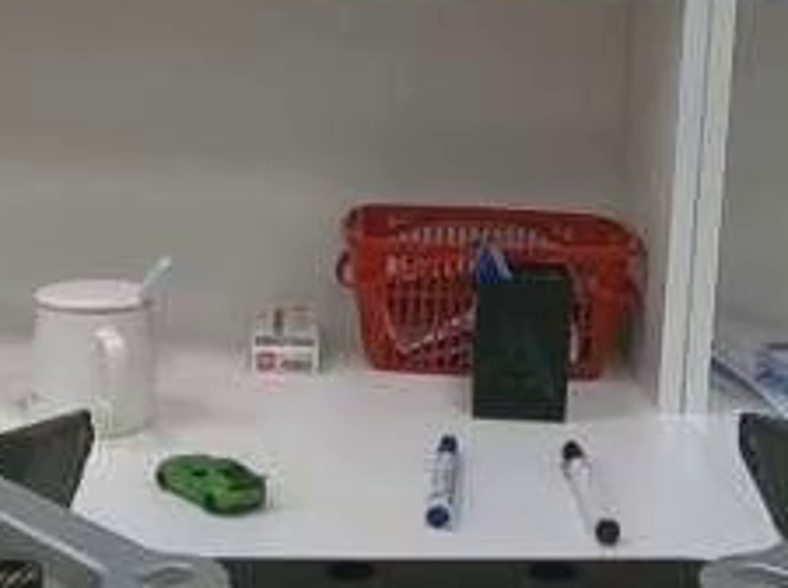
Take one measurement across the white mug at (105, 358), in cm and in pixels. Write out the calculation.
Actual size ≈ 8.3 cm
Edges: (33, 358), (152, 358)
Size in pixels = 152 − 33 = 119 px
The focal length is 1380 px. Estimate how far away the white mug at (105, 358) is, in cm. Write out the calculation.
Distance from the camera = focal length × actual size ÷ size in pixels = 1380 × 8.3 ÷ 119 = 96.3 cm
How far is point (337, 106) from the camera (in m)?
1.290
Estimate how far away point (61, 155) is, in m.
1.302
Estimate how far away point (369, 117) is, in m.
1.291
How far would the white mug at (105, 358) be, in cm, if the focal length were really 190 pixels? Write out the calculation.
Distance from the camera = focal length × actual size ÷ size in pixels = 190 × 8.3 ÷ 119 = 13.3 cm
